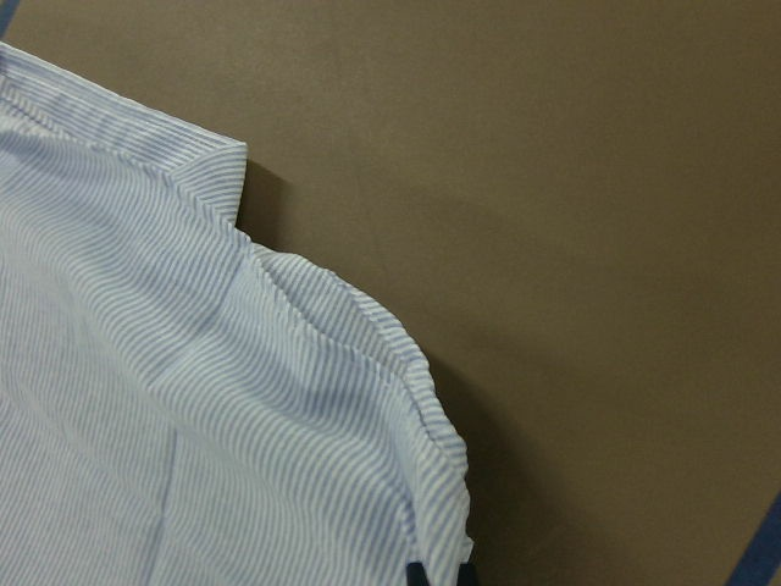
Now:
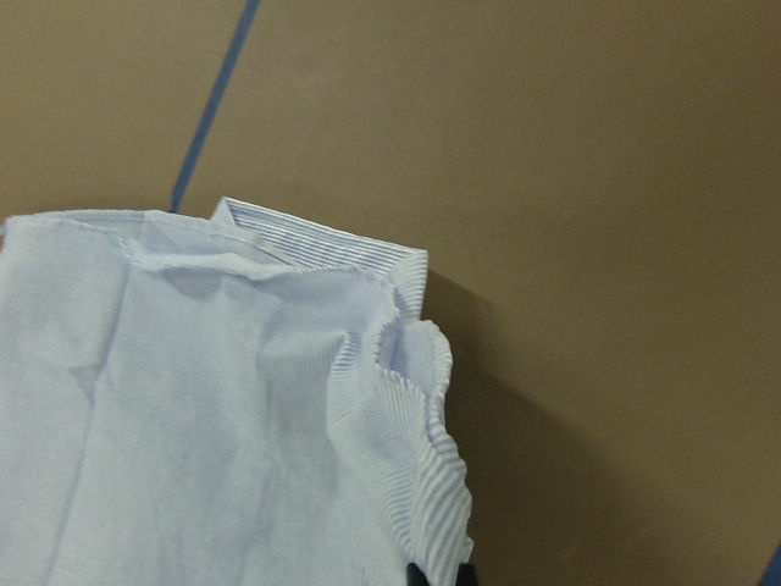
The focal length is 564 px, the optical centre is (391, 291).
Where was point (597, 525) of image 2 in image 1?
[485, 512]
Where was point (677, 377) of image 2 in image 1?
[605, 304]
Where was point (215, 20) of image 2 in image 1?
out of view
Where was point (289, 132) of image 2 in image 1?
out of view
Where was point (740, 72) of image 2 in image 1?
out of view
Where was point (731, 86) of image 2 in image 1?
out of view
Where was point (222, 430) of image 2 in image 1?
out of view
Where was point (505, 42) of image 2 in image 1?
out of view
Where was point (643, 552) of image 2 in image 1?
[546, 551]
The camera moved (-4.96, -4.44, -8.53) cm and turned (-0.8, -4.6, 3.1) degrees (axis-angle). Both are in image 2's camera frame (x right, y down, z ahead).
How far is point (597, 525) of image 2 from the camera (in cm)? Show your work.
Same point in image 1: (485, 512)
Lens distortion: small
With the camera's turn undone = (485, 512) rotated by (0.8, 4.6, -3.1) degrees = (543, 500)
Disparity in x = 543 − 597 = -54 px
Pixels from centre = 543 − 391 = 152 px
Depth = (focal length × move right − pixels from centre × move ahead) ÷ disparity = (564 × (-4.96) − 152 × (-8.53)) ÷ (-54) = (-2797.44 − (-1296.56)) ÷ (-54) = -1500.88 ÷ (-54) = 27.8 cm
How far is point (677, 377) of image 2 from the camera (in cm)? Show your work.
Same point in image 1: (605, 304)
Lens distortion: small
With the camera's turn undone = (605, 304) rotated by (0.8, 4.6, -3.1) degrees = (659, 283)
Disparity in y = 283 − 377 = -94 px
Pixels from centre = 283 − 291 = -8 px
Depth = (focal length × move down − pixels from centre × move ahead) ÷ disparity = (564 × (-4.44) − (-8) × (-8.53)) ÷ (-94) = (-2504.16 − 68.24) ÷ (-94) = -2572.4 ÷ (-94) = 27.4 cm
